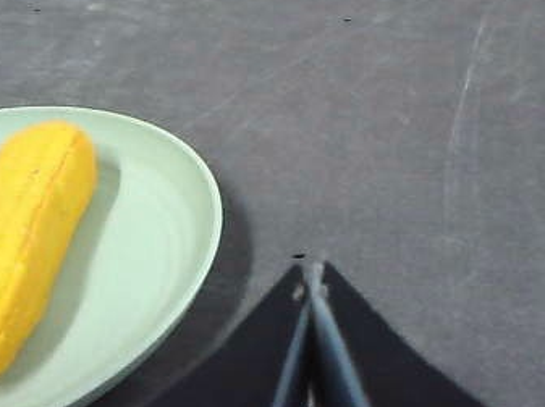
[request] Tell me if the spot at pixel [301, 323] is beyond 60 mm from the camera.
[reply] yes
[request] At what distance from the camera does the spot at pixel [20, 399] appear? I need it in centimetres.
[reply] 26.0 cm, roughly.
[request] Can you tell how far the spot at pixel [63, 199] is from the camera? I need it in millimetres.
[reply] Maybe 305 mm.
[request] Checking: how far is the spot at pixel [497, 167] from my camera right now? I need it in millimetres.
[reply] Approximately 355 mm.
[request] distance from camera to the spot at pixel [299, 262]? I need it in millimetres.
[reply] Roughly 311 mm.
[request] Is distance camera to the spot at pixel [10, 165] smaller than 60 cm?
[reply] yes
